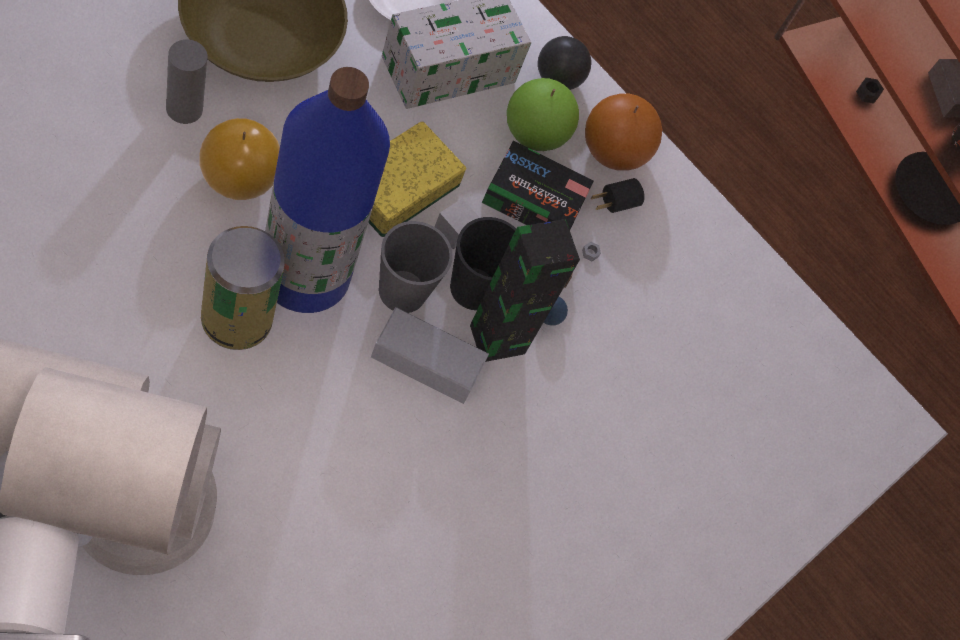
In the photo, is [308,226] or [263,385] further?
[263,385]

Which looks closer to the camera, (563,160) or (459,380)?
(459,380)

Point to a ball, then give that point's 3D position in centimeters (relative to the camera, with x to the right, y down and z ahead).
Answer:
(565, 61), at (8.8, -26.7, 149.6)

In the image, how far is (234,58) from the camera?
1466mm

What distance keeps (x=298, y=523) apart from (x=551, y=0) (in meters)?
1.490

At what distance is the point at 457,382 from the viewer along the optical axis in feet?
4.355

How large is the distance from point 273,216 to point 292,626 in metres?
0.352

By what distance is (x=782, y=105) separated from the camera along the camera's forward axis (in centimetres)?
254.3

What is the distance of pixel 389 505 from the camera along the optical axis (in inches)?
51.04

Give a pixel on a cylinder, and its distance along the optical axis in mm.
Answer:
(186, 81), 1362 mm

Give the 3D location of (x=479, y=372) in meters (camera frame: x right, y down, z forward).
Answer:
(0.000, 0.049, 1.338)

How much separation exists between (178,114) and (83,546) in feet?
1.443

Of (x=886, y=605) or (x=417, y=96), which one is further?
(x=886, y=605)

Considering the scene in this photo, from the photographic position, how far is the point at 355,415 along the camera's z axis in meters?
1.328

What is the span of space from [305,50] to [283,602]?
57.5 centimetres

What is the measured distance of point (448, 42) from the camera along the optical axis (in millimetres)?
1448

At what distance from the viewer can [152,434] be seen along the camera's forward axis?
0.851 m

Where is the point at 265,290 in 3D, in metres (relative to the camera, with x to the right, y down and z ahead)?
(-0.183, -0.025, 1.233)

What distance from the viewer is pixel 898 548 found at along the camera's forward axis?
7.236 feet
